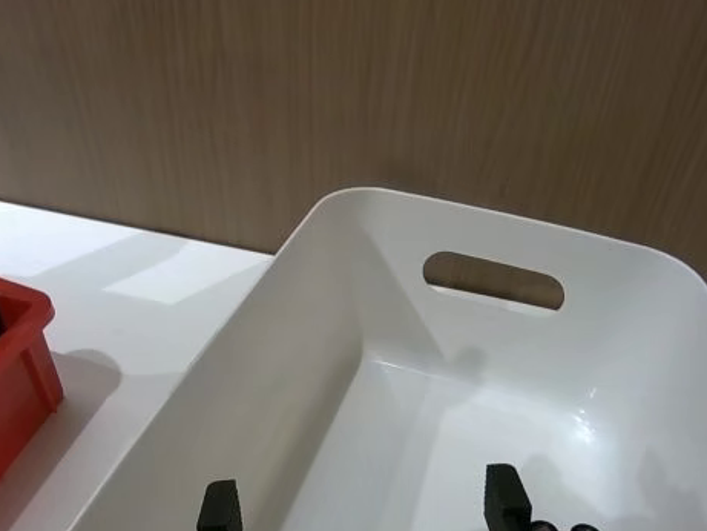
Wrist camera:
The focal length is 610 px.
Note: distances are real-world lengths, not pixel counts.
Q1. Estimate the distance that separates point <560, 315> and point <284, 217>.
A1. ~22 centimetres

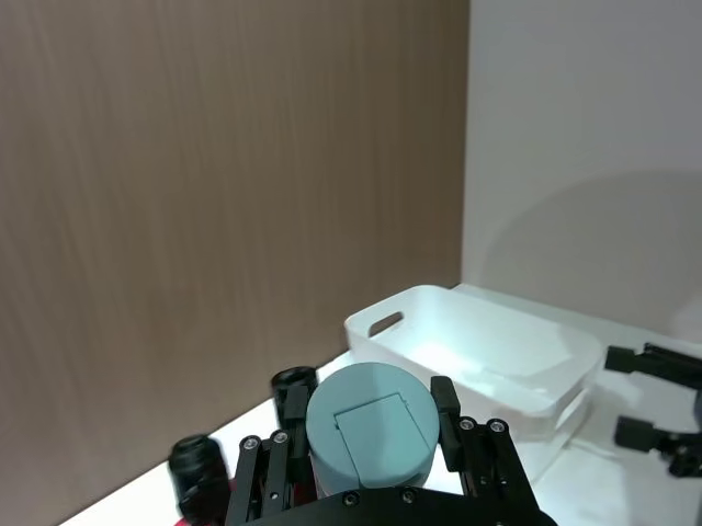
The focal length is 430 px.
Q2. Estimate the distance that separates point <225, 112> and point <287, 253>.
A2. ~21 centimetres

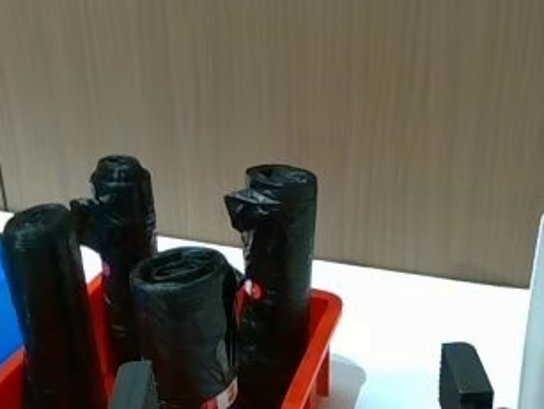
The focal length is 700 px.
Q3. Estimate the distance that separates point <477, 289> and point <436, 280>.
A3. ~4 centimetres

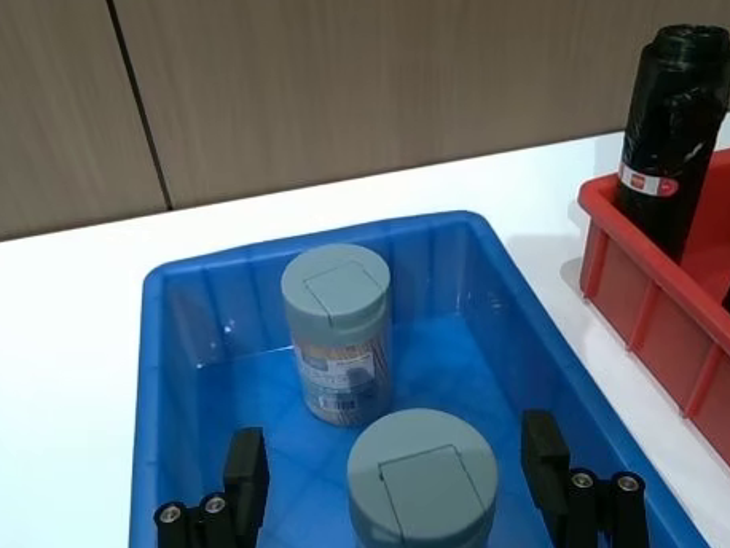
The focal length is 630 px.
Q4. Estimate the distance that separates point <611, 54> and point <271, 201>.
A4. ~30 centimetres

